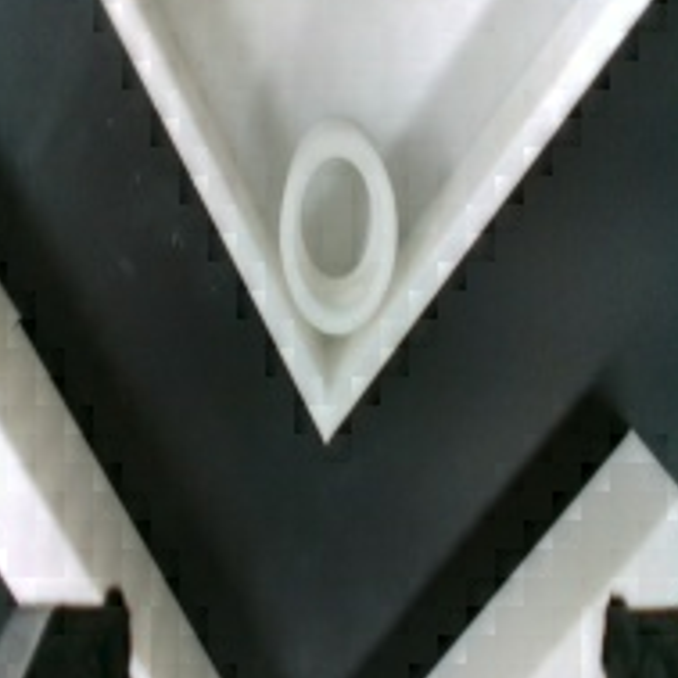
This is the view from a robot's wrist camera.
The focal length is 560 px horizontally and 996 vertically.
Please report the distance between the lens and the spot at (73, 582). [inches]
6.7 in
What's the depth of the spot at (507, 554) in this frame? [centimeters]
20.7 cm
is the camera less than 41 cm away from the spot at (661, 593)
Yes
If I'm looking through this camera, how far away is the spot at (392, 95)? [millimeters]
177 mm
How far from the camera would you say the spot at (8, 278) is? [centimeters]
18.3 cm
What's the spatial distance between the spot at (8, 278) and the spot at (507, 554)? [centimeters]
17.9 cm
